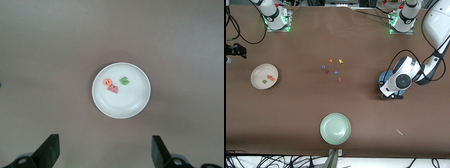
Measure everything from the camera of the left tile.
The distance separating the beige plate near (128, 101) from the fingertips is 402 millimetres.
